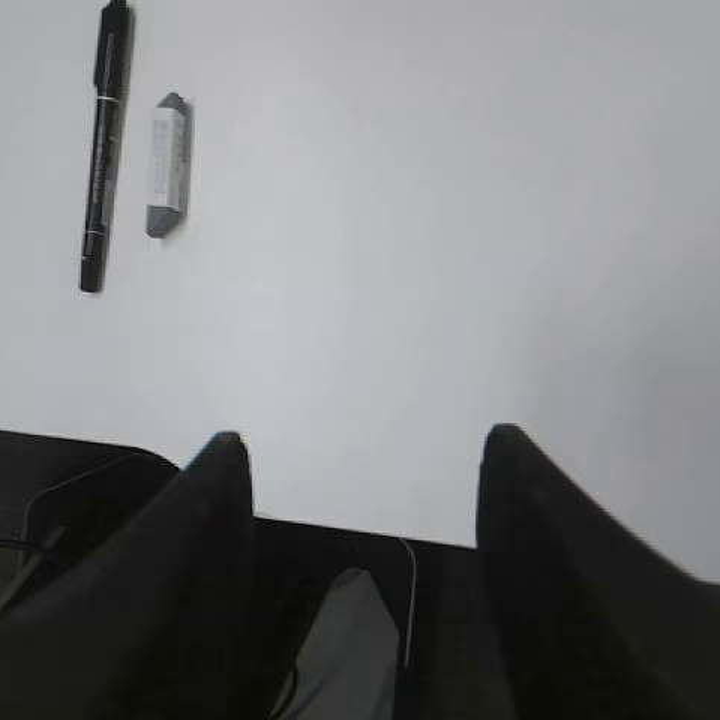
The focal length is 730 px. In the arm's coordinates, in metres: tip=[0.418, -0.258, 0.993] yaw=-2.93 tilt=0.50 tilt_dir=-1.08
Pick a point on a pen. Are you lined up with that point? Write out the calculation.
Pen: at (108, 126)
Spot straight below the gripper: (427, 412)
Error right in the picture: about -0.144 m
Error up in the picture: about 0.132 m
Picture right, in the arm's axes = (cos(yaw), sin(yaw)) = (cos(-2.93), sin(-2.93)) = (-0.978, -0.210)
Picture up, in the arm's axes = (-sin(yaw), cos(yaw)) = (0.210, -0.978)
Move = error right * picture right + error up * picture up = -0.144 * (-0.978, -0.210) + 0.132 * (0.210, -0.978) = (0.169, -0.099) m
New position = tip + move = (0.418, -0.258) + (0.169, -0.099) = (0.587, -0.357) m
Distance to move = sqrt(0.169^2 + (-0.099)^2) = 0.196 m
Lined up (within 0.02 m)? 0.196 >= 0.02, so no
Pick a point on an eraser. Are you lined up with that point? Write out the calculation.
Eraser: at (168, 171)
Spot straight below the gripper: (427, 412)
Error right in the picture: about -0.113 m
Error up in the picture: about 0.108 m
Picture right, in the arm's axes = (cos(yaw), sin(yaw)) = (cos(-2.93), sin(-2.93)) = (-0.978, -0.210)
Picture up, in the arm's axes = (-sin(yaw), cos(yaw)) = (0.210, -0.978)
Move = error right * picture right + error up * picture up = -0.113 * (-0.978, -0.210) + 0.108 * (0.210, -0.978) = (0.133, -0.082) m
New position = tip + move = (0.418, -0.258) + (0.133, -0.082) = (0.551, -0.340) m
Distance to move = sqrt(0.133^2 + (-0.082)^2) = 0.156 m
Lined up (within 0.02 m)? 0.156 >= 0.02, so no
